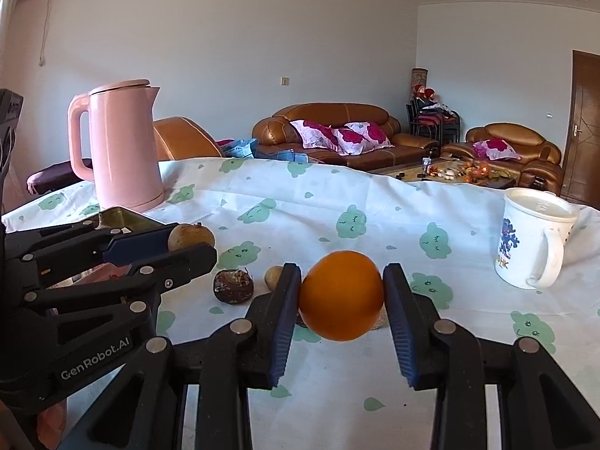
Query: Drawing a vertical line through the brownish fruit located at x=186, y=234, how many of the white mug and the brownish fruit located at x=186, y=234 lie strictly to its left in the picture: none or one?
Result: None
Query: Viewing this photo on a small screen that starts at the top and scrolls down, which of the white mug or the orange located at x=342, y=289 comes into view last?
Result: The orange
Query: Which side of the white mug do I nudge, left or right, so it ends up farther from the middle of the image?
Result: Left
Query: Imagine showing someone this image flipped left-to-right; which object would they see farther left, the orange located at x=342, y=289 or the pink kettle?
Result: The orange
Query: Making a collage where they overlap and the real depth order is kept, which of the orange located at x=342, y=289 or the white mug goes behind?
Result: The white mug
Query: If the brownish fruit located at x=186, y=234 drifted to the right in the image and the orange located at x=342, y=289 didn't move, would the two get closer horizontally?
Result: Yes
